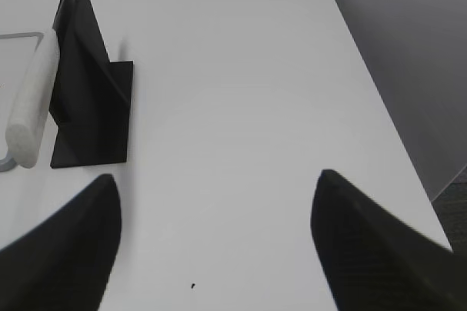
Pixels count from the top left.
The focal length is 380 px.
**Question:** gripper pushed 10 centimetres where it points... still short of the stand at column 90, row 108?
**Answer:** Yes.

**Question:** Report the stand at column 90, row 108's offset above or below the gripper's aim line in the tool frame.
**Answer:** Down: 7.1 centimetres.

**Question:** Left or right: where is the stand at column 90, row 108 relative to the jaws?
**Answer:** Left.

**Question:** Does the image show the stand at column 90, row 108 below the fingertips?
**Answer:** No.

